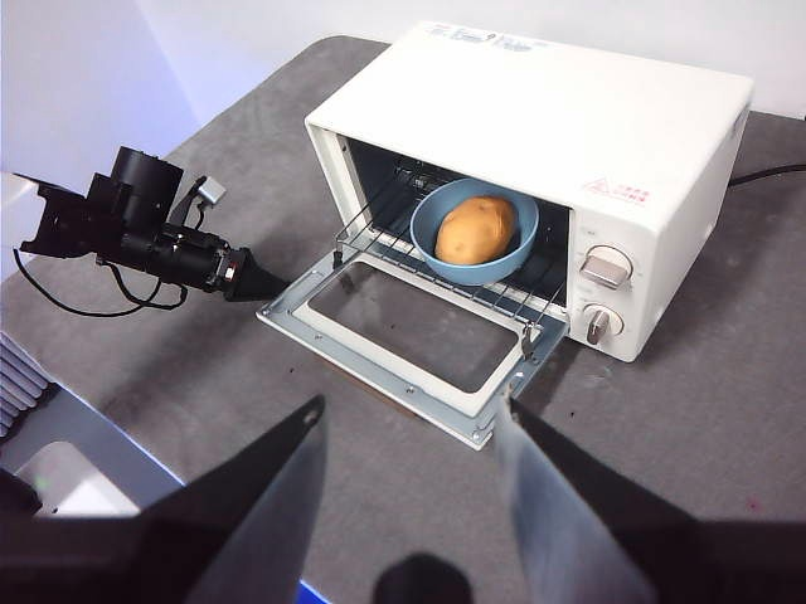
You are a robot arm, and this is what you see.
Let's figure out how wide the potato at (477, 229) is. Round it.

7 cm.

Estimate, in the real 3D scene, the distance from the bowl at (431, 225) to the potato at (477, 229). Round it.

6 cm.

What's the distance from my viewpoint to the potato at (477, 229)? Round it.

51 cm.

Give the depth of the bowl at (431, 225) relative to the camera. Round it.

56 cm.

